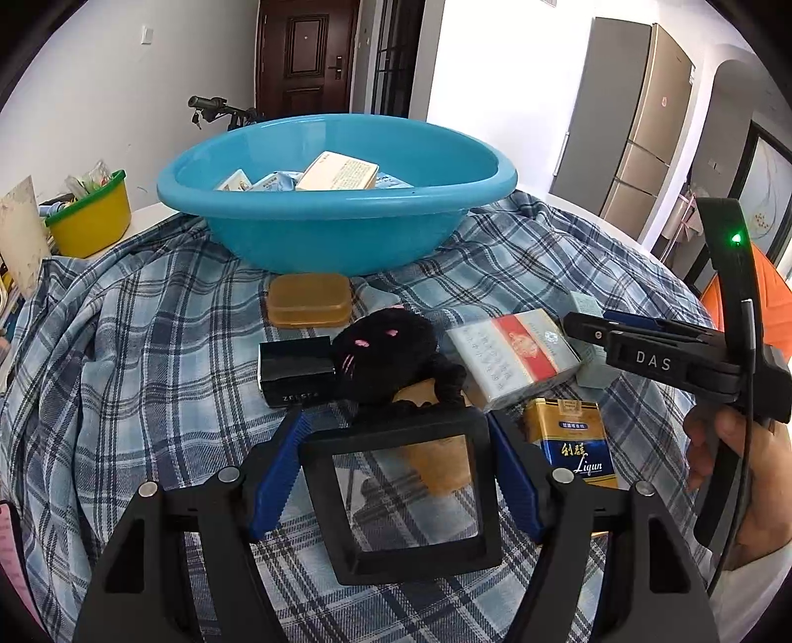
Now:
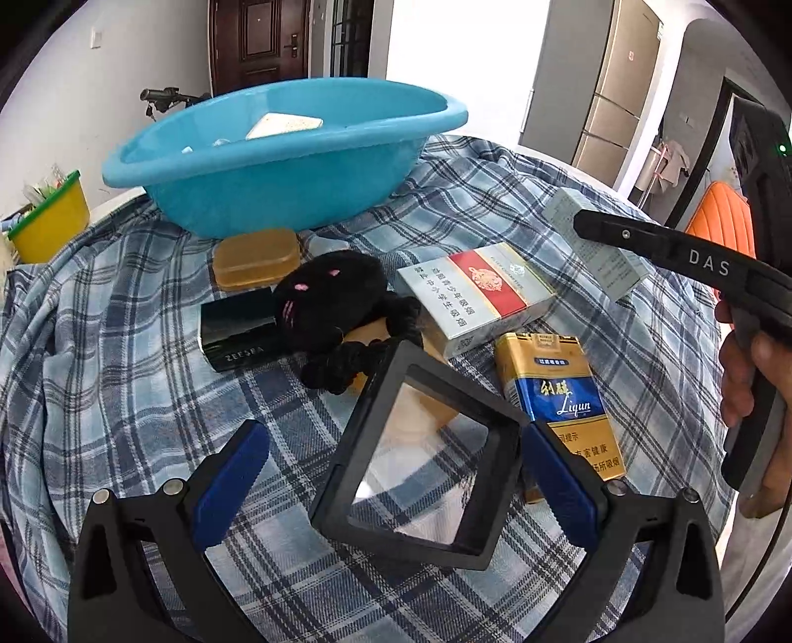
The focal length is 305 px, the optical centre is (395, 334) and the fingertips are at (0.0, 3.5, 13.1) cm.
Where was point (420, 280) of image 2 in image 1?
[466, 343]
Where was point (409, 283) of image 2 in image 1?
[455, 345]
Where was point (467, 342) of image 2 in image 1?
[502, 403]
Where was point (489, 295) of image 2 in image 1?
[525, 361]
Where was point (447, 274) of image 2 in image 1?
[489, 338]
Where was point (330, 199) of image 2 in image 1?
[382, 251]
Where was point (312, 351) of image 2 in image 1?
[364, 403]
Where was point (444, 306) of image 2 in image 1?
[486, 370]
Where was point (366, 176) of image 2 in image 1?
[421, 235]
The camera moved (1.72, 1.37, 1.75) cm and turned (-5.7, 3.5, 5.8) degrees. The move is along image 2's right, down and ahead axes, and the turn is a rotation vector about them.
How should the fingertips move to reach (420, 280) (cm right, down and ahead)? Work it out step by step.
Match in image 1: (466, 343)
Lens distortion: small
Corrected for the turn = (466, 343) rotated by (5.7, -3.5, -5.8) degrees = (446, 307)
Parallax in y = 307 − 280 = 27 px
Pixels from centre = 307 − 334 = -27 px
Depth = (focal length × move down − pixels from centre × move ahead) ÷ parallax = (305 × 1.37 − (-27) × 1.75) ÷ 27 = (417.85 − (-47.25)) ÷ 27 = 465.1 ÷ 27 = 17.2 cm
Right of the camera = (x − centre x) × depth ÷ focal length = (420 − 395) × 17.2 ÷ 305 = 1.4 cm
Down from the camera = (y − centre y) × depth ÷ focal length = (280 − 334) × 17.2 ÷ 305 = -3.0 cm
Offset = (right, down, depth) − fingertips = (1.4, -3.0, 17.2) − (0.0, 3.5, 13.1) = (1.4, -6.5, 4.1) cm
Between the fingers? no
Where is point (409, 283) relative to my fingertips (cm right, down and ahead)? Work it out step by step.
Match in image 1: (455, 345)
Lens distortion: small
Corrected for the turn = (455, 345) rotated by (5.7, -3.5, -5.8) degrees = (435, 310)
Parallax in y = 310 − 283 = 27 px
Pixels from centre = 310 − 334 = -24 px
Depth = (focal length × move down − pixels from centre × move ahead) ÷ parallax = (305 × 1.37 − (-24) × 1.75) ÷ 27 = (417.85 − (-42)) ÷ 27 = 459.85 ÷ 27 = 17.0 cm
Right of the camera = (x − centre x) × depth ÷ focal length = (409 − 395) × 17.0 ÷ 305 = 0.8 cm
Down from the camera = (y − centre y) × depth ÷ focal length = (283 − 334) × 17.0 ÷ 305 = -2.8 cm
Offset = (right, down, depth) − fingertips = (0.8, -2.8, 17.0) − (0.0, 3.5, 13.1) = (0.8, -6.3, 3.9) cm
Between the fingers? no
